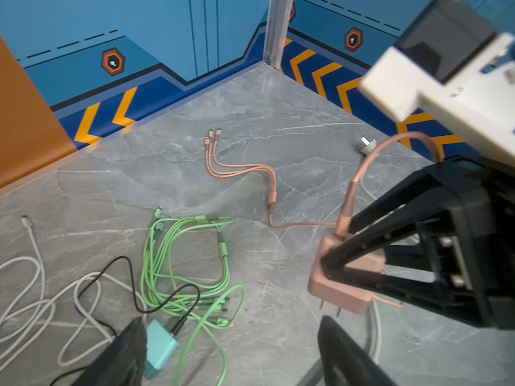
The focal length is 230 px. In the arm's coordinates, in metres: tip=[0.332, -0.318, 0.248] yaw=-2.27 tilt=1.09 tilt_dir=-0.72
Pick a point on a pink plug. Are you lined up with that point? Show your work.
Pink plug: pixel (350, 296)
Going straight down, the gripper lands at: (223, 361)
Error right in the image ≈ 0.084 m
Error up in the image ≈ 0.025 m
Image right, in the arm's axes = (cos(yaw), sin(yaw)) = (cos(-2.27), sin(-2.27)) = (-0.644, -0.765)
Image up, in the arm's axes = (-sin(yaw), cos(yaw)) = (0.765, -0.644)
Move = error right × image right + error up × image up = 0.084 × (-0.644, -0.765) + 0.025 × (0.765, -0.644) = (-0.035, -0.080) m
Target = tip + move = (0.332, -0.318) + (-0.035, -0.080) = (0.297, -0.398) m
Distance to move = √((-0.035)² + (-0.080)²) = 0.087 m
Lined up (within 0.02 m)? 0.087 ≥ 0.02, so no
